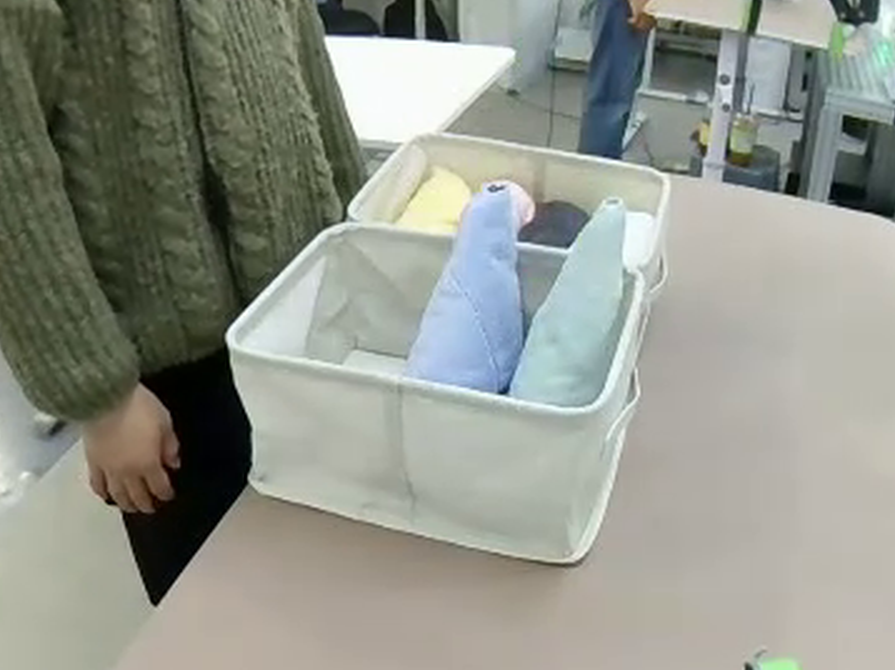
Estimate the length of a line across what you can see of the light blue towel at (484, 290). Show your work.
Actual size ≈ 6.4 cm
Endpoints: (443, 276), (520, 304)
Apparent size = √((520 − 443)² + (304 − 276)²) = 82 px
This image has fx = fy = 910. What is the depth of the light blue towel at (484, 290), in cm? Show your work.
Depth = focal length × actual size ÷ apparent size = 910 × 6.4 ÷ 82 = 71.0 cm
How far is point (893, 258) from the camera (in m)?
1.020
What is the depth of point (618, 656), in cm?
59.4
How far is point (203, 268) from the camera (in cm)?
76.5
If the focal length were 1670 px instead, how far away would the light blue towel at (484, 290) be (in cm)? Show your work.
Depth = focal length × actual size ÷ apparent size = 1670 × 6.4 ÷ 82 = 130.3 cm
